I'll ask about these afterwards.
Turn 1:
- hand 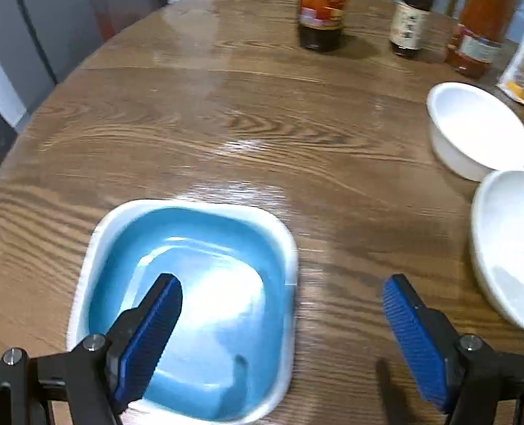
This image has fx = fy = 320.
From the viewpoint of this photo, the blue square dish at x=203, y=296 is 0.209 meters away.
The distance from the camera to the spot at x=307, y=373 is 0.189 meters.
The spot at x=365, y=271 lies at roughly 0.224 meters from the camera.
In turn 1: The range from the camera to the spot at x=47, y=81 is 1.180 meters.
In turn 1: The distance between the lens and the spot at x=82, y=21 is 0.874 meters.
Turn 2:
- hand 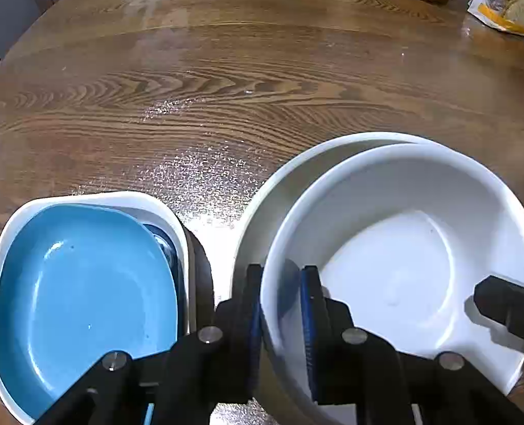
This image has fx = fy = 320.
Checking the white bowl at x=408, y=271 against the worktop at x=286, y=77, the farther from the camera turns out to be the worktop.
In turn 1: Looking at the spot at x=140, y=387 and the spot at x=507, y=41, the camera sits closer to the spot at x=140, y=387.
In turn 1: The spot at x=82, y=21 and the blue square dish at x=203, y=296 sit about 1.196 meters from each other.
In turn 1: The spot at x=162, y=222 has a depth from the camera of 0.222 meters.
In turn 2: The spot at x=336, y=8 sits 0.266 meters from the camera.
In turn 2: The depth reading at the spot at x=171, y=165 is 0.204 meters.
